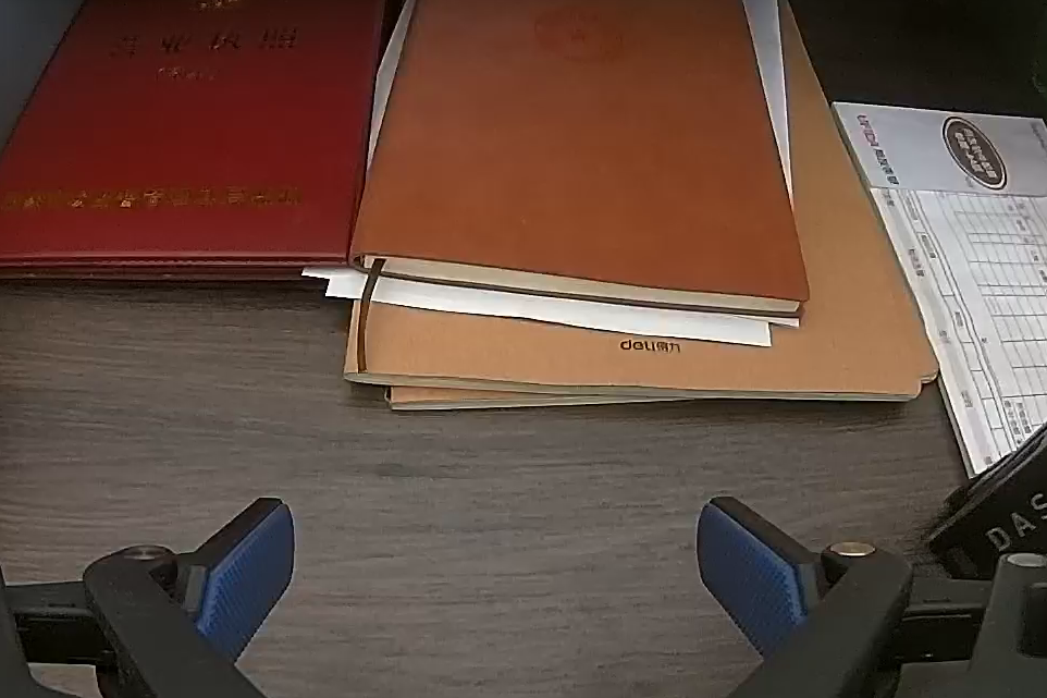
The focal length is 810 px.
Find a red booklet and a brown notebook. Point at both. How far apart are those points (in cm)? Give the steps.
Red booklet: at (188, 131), depth ≈ 29.9 cm
Brown notebook: at (576, 135), depth ≈ 29.9 cm
Offset in the image plane ≈ 15.2 cm
Depth offset = 29.9 − 29.9 = 0.0 cm
Total distance = √(offset in the image plane² + depth offset²) = √(15.2² + 0.0²) = 15.2 cm
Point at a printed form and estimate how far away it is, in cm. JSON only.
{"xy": [1017, 278], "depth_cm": 28.8}
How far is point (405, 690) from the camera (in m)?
0.210
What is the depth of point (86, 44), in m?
0.334
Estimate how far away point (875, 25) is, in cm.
39.8
